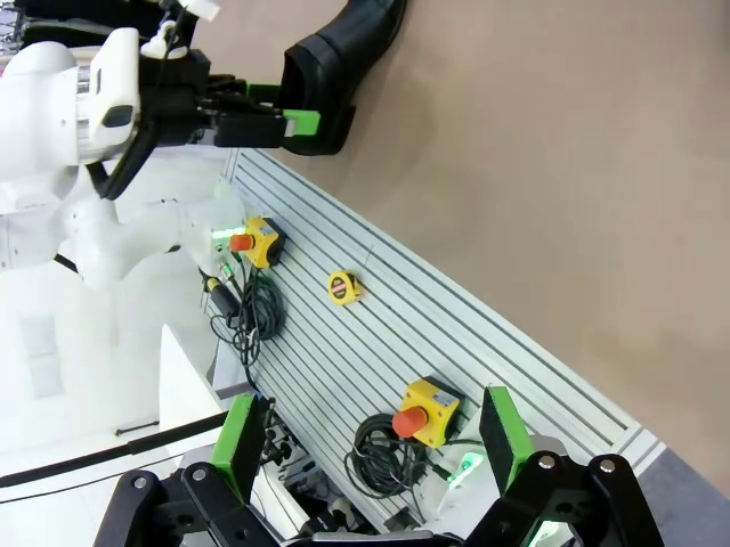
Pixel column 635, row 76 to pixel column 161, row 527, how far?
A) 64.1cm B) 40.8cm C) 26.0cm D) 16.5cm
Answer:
B
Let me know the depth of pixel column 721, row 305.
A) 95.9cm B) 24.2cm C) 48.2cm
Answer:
B
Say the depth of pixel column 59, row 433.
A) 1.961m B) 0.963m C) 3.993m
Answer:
A
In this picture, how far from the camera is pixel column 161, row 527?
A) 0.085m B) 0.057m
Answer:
A
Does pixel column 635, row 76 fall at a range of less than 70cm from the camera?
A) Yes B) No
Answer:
A
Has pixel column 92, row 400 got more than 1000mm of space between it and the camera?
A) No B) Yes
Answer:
B
